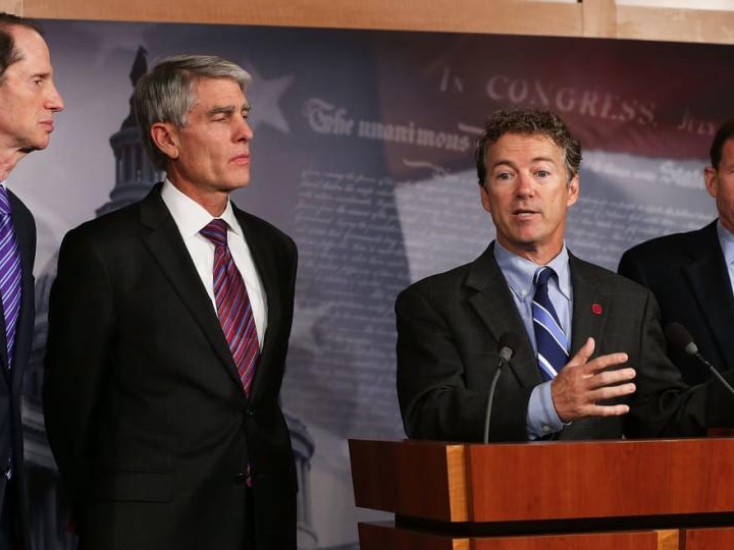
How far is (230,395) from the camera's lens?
3.48m

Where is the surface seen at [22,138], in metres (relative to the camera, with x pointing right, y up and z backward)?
(-0.82, 0.33, -3.27)

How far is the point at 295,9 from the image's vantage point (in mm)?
5120

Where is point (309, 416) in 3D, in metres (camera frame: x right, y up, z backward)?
(-0.21, -0.51, -4.94)

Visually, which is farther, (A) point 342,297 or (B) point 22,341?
(A) point 342,297

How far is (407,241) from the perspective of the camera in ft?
16.7

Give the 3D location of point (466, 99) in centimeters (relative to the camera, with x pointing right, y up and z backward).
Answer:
(37, 66, -519)

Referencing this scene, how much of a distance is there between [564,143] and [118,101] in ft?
6.24

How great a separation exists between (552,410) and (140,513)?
109cm

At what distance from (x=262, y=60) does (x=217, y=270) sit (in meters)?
1.59

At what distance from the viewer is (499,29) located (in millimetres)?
5303

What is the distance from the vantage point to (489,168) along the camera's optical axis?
3579mm

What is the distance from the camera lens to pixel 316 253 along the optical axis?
5.00 m

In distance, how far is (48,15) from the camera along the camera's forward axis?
488 centimetres

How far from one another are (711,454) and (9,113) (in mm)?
1772

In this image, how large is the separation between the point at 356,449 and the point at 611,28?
2.89 metres

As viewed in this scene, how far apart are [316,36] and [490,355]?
6.85ft

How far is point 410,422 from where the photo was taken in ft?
10.8

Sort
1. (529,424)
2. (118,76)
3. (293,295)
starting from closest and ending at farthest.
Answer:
(529,424) < (293,295) < (118,76)

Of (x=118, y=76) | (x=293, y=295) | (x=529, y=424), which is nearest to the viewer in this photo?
(x=529, y=424)

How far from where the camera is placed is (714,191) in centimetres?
436

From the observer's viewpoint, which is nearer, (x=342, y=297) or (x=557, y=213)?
(x=557, y=213)

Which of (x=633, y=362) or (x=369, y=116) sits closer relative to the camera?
(x=633, y=362)
